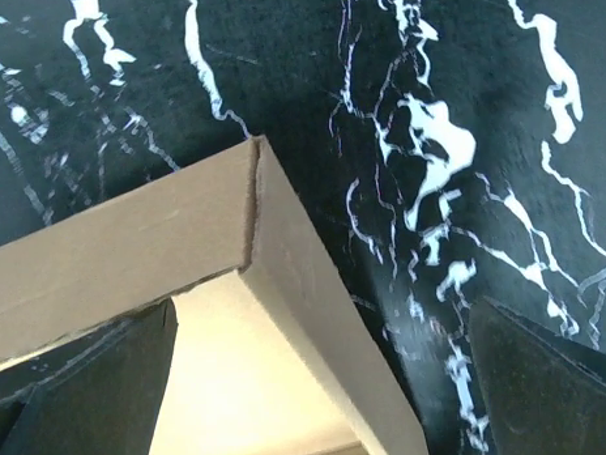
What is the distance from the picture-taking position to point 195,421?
0.264 metres

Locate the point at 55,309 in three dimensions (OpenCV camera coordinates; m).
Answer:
(-0.066, 0.022, 0.138)

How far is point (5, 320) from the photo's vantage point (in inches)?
5.71

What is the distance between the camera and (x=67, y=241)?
169 mm

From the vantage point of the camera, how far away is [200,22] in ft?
0.736

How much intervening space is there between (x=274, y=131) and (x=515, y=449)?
0.164 m

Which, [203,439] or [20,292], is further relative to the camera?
[203,439]

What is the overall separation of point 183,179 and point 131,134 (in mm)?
91

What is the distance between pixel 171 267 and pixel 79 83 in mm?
148

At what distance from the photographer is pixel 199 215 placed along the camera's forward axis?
144 mm

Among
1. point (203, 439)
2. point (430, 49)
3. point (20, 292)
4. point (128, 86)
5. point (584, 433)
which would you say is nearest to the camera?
point (584, 433)

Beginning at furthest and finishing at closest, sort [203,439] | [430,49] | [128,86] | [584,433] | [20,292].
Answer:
[203,439]
[128,86]
[430,49]
[20,292]
[584,433]

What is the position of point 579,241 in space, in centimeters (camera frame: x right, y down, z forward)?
(12.4, 0.6, 22.3)

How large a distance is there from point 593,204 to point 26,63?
26.3 centimetres

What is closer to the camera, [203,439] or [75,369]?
[75,369]

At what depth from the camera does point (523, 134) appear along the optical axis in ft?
0.707

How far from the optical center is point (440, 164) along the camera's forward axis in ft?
0.734

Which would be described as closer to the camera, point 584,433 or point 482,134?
point 584,433

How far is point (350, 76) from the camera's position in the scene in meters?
0.221

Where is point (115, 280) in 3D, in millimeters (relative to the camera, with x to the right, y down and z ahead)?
(-50, 14, 138)

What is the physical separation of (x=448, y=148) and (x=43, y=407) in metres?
0.186

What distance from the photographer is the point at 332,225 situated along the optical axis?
23.8 centimetres

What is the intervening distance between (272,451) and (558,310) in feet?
0.540
